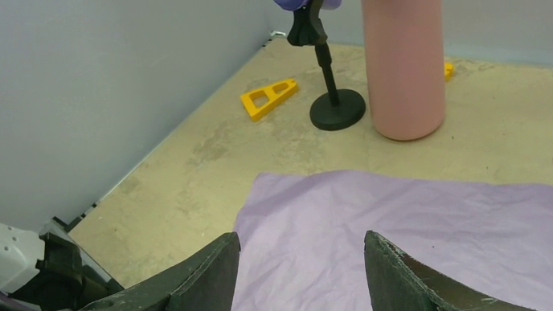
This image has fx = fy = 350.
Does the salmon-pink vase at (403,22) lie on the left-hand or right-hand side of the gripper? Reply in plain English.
Compared with the jaws, the salmon-pink vase at (403,22) is off to the right.
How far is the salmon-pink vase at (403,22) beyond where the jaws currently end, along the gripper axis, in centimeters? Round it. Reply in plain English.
Only counting the approach direction, the salmon-pink vase at (403,22) is forward of the fingertip plane by 38 centimeters.
